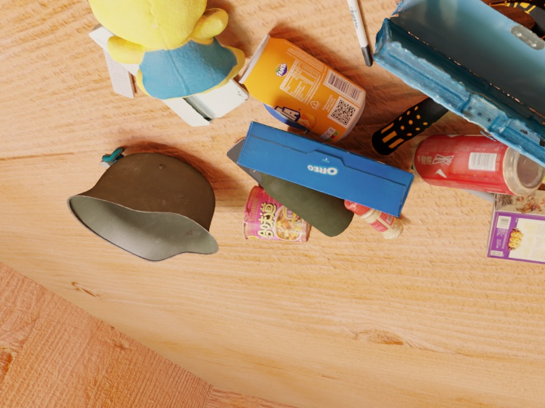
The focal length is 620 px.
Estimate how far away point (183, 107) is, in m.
0.82
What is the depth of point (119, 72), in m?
0.92
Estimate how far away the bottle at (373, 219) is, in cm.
100.3
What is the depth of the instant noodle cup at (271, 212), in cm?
108.9
